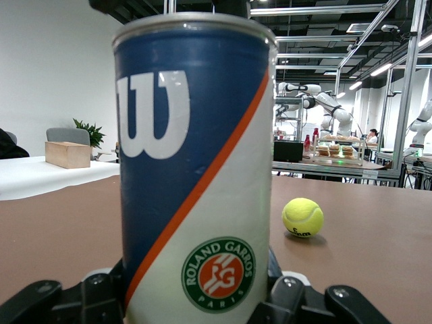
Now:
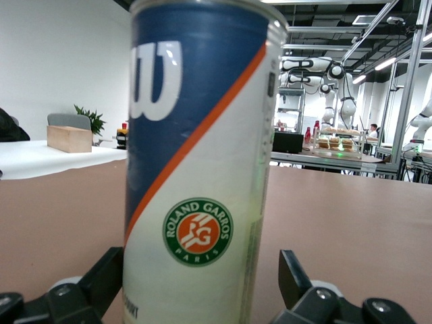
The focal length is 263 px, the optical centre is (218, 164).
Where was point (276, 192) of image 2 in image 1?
[279, 204]
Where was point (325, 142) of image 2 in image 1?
[325, 149]
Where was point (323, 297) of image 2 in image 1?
on the gripper
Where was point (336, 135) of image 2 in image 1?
[336, 142]
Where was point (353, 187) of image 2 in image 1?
[356, 196]
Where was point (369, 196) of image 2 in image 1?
[374, 205]
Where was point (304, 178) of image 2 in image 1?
[305, 188]
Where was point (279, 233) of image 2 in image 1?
[285, 250]
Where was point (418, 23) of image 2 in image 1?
[412, 30]
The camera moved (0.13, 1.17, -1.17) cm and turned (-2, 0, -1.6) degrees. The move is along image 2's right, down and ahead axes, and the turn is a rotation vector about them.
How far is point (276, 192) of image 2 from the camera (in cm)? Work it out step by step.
Match in image 1: (279, 204)
Lens distortion: small
Without the rotation = (279, 204) rotated by (2, 0, 1.6) degrees = (278, 196)
Parallax in y = 196 − 192 = 4 px, too small to triangulate
Depth ≈ 66.7 cm
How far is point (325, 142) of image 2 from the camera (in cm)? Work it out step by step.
Match in image 1: (325, 149)
Lens distortion: small
Without the rotation = (325, 149) rotated by (2, 0, 1.6) degrees = (326, 143)
Parallax in x = 326 − 325 = 1 px, too small to triangulate
Depth ≈ 185.2 cm
